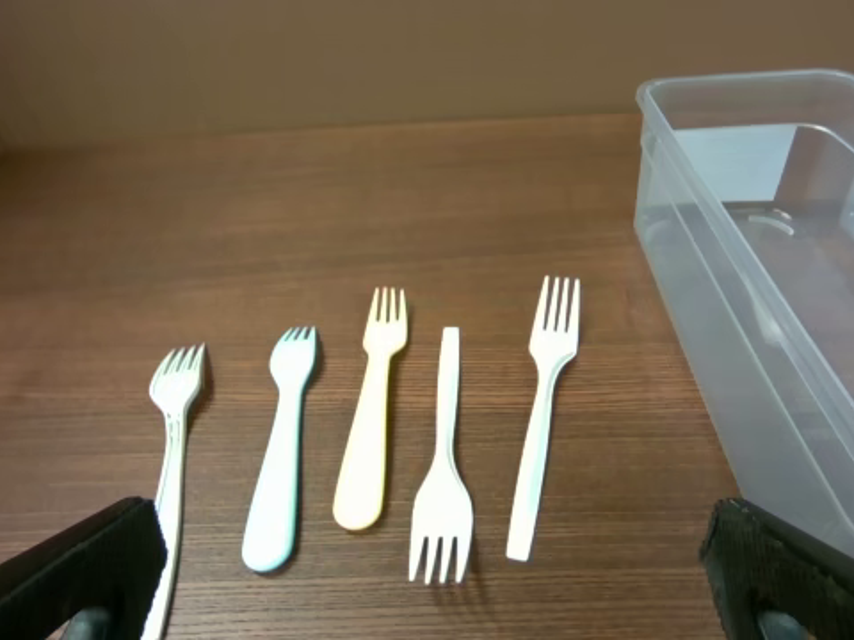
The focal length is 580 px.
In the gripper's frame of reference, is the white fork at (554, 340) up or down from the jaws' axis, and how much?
down 0.086 m

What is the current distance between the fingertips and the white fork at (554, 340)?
roughly 0.251 m

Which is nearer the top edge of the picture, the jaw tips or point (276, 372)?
point (276, 372)

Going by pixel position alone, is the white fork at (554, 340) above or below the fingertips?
above

